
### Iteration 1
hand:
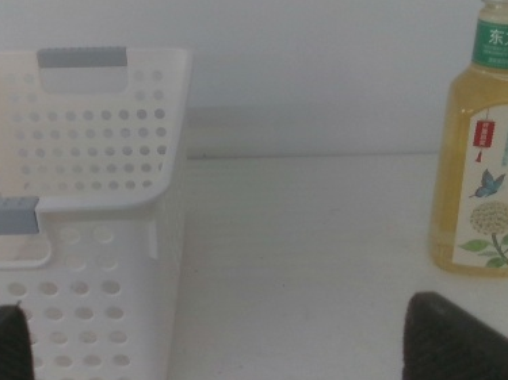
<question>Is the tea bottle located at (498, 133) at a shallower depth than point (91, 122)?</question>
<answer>Yes</answer>
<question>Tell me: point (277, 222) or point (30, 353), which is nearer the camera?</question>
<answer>Point (30, 353) is closest.</answer>
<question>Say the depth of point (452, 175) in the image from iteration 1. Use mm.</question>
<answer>Roughly 426 millimetres.</answer>

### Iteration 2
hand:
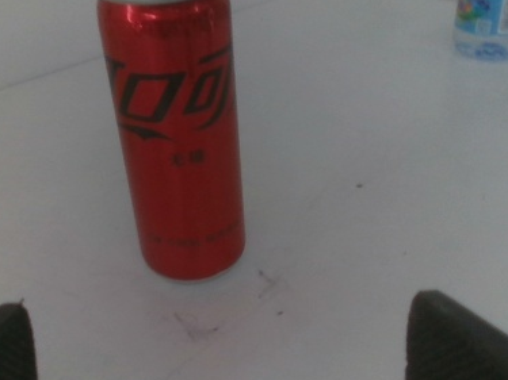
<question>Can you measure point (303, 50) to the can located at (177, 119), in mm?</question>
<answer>Looks like 369 millimetres.</answer>
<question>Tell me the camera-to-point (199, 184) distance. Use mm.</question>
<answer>Its depth is about 279 millimetres.</answer>

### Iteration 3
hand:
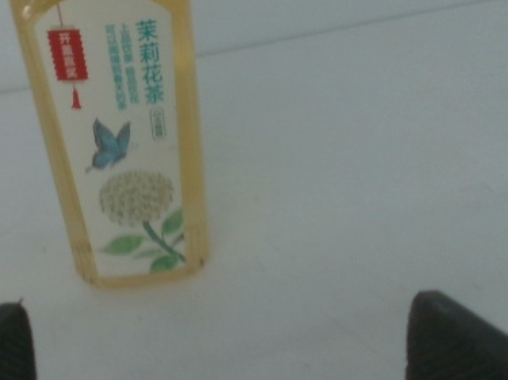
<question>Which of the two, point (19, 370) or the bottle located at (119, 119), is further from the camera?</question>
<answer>The bottle located at (119, 119) is further away.</answer>
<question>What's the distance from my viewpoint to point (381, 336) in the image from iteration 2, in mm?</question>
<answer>I'd estimate 282 millimetres.</answer>
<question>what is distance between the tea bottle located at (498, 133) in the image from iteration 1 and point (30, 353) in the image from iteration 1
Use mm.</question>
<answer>Roughly 354 millimetres in a straight line.</answer>
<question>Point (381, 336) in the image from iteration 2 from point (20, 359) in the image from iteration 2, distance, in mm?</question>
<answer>Straight line: 203 millimetres.</answer>
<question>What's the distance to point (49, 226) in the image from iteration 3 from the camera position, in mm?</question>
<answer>Somewhere near 294 millimetres.</answer>
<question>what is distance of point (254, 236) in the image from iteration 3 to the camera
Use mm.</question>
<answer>Maybe 288 millimetres.</answer>
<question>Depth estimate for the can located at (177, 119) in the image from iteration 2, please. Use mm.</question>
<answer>The depth is 255 millimetres.</answer>
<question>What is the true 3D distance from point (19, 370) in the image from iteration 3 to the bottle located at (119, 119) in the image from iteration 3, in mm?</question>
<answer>The distance is about 119 millimetres.</answer>
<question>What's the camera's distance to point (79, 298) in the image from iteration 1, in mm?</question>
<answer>Somewhere near 272 millimetres.</answer>
